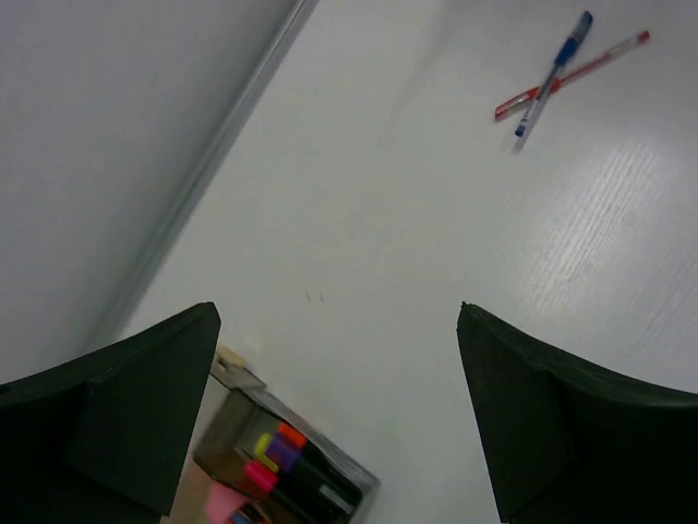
Question: 110 cm — is pixel (357, 299) closer than that to the camera? True or false?
Answer: True.

Question: the depth at pixel (195, 285)? Use cm. No need to be exact.
Answer: 54 cm.

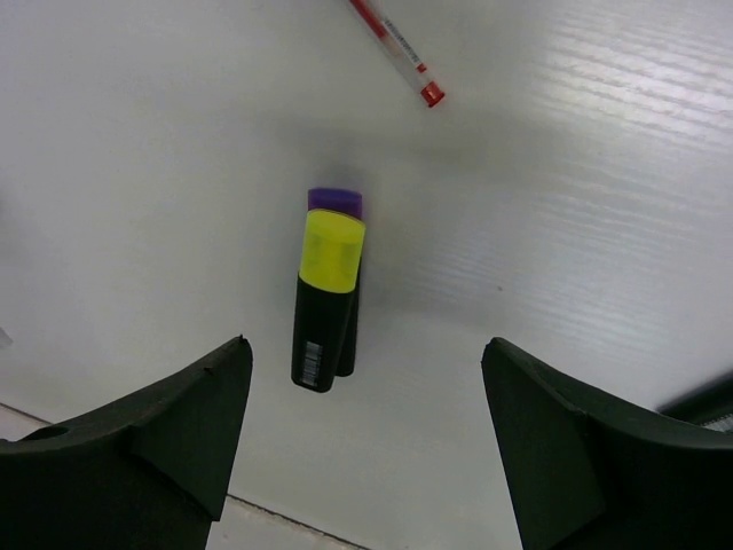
Question: 40 cm — is pixel (517, 332) closer than that to the camera? True or false?
Answer: True.

Question: the depth at pixel (653, 307)? Use cm. No need to be exact.
Answer: 20 cm.

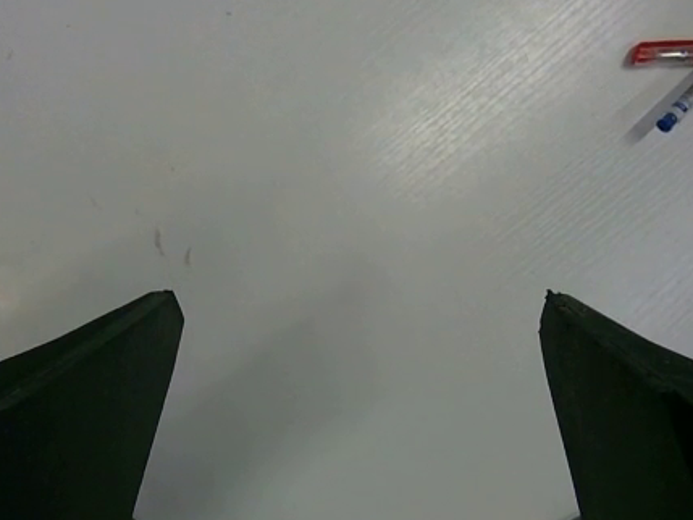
Question: 50 cm — is pixel (285, 372) closer than that to the camera? True or false?
Answer: True.

Question: the depth at pixel (663, 144)? Use cm. No need to be exact.
Answer: 34 cm.

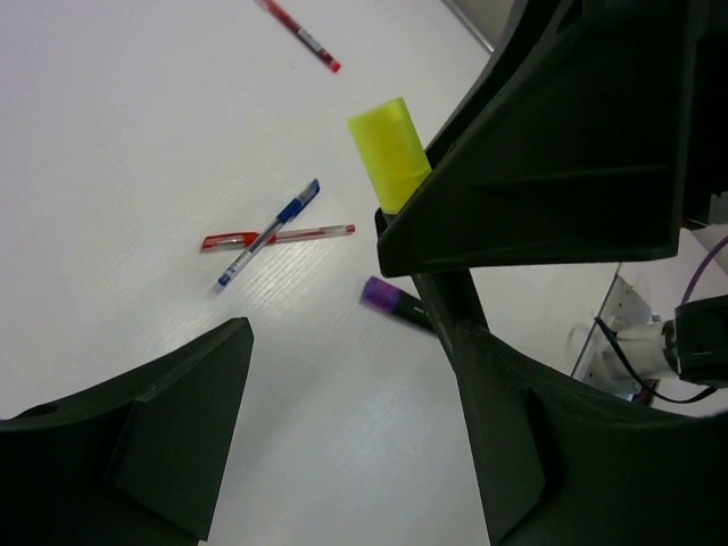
Question: 3.5 cm — is pixel (123, 406) closer than that to the camera? True or false?
Answer: False.

Question: the depth at pixel (700, 279)? Use cm. No need to be exact.
Answer: 71 cm.

